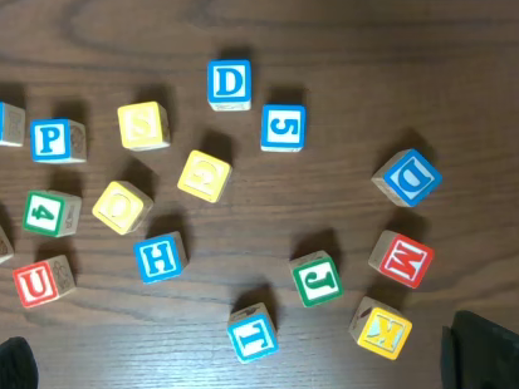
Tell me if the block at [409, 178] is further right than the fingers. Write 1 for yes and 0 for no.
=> 1
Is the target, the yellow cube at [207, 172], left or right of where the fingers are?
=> From what I can see, left.
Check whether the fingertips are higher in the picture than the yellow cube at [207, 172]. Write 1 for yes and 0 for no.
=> 0.
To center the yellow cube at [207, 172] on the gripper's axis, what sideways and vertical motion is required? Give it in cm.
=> It's 1.5 cm left and 2.6 cm down.
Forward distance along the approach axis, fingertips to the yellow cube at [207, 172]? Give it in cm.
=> The yellow cube at [207, 172] is 20.6 cm ahead.
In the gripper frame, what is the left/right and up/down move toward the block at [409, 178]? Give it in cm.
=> The gripper should go 12.4 cm right and 2.6 cm down.
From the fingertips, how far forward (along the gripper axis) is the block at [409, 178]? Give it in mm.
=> 195 mm along the approach axis.
